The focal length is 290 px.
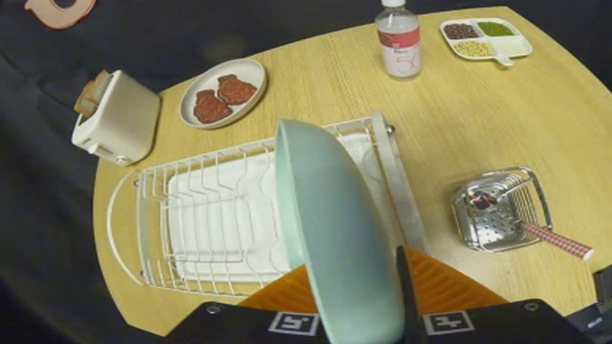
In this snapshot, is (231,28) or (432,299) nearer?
(432,299)

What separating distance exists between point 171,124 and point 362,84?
1.327 feet

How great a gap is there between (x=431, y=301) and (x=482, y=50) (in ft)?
1.597

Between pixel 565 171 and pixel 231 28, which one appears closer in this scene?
pixel 565 171

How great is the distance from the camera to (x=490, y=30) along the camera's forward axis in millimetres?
395

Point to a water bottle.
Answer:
(398, 35)

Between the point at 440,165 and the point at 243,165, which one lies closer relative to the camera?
the point at 440,165

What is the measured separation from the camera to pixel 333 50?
50.6 cm

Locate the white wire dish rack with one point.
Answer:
[206,221]

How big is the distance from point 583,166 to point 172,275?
67.9 cm

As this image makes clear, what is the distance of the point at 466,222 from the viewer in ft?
0.977

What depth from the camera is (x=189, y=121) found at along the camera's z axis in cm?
52.3

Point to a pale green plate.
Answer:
[330, 230]

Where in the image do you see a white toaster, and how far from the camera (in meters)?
[117, 118], 0.471 meters

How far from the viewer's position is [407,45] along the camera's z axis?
0.346 m

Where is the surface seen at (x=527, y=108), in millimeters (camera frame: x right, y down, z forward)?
(334, -109, 341)

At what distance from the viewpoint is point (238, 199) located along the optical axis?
1.437 ft

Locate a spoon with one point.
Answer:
[550, 236]

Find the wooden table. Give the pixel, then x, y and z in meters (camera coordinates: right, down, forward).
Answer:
[499,114], at (0.286, -0.096, 0.355)

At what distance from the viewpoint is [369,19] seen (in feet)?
1.723

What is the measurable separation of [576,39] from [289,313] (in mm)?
990

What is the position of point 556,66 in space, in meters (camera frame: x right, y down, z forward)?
(0.432, -0.211, 0.337)

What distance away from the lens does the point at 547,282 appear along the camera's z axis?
248 mm
